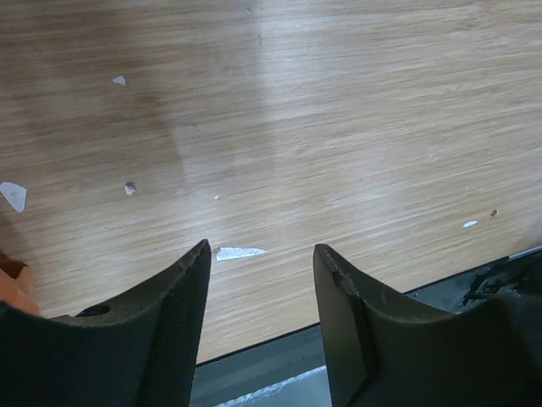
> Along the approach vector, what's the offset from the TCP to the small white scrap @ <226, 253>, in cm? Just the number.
3.4
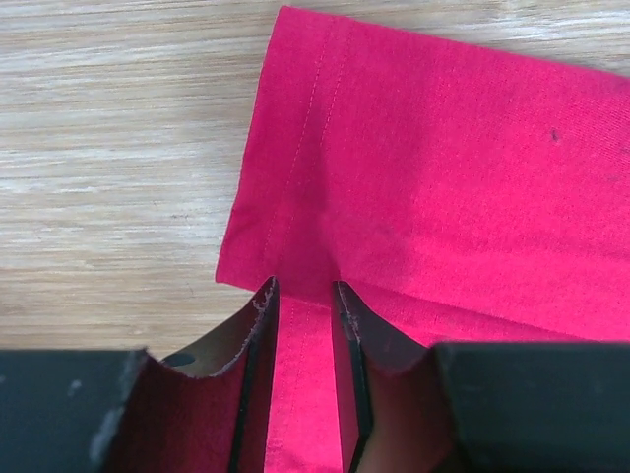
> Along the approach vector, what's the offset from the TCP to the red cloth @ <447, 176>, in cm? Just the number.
2.3
